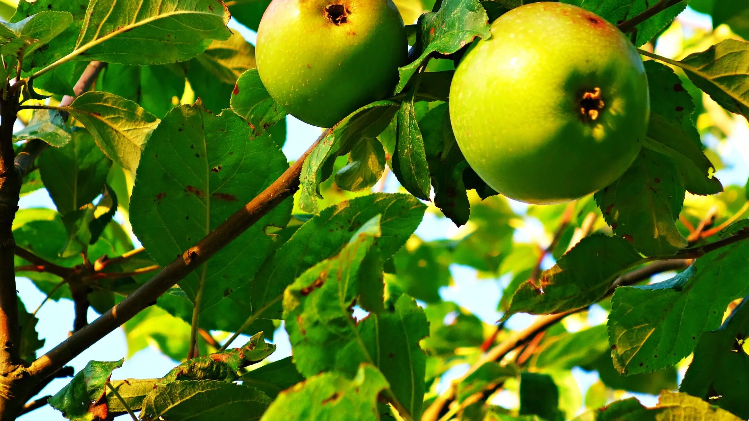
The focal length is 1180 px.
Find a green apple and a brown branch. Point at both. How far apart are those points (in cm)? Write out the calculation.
Green apple: pixel (550, 104), depth ≈ 36.4 cm
Brown branch: pixel (165, 277), depth ≈ 42.1 cm
Offset in the image plane ≈ 14.6 cm
Depth offset = 42.1 − 36.4 = 5.7 cm
Straight-line distance = √(offset in the image plane² + depth offset²) = √(14.6² + 5.7²) = 15.7 cm
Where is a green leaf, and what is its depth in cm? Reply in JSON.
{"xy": [206, 197], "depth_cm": 44.2}
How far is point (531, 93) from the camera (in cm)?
36.4
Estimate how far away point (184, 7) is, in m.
0.430
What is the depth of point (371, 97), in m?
0.418
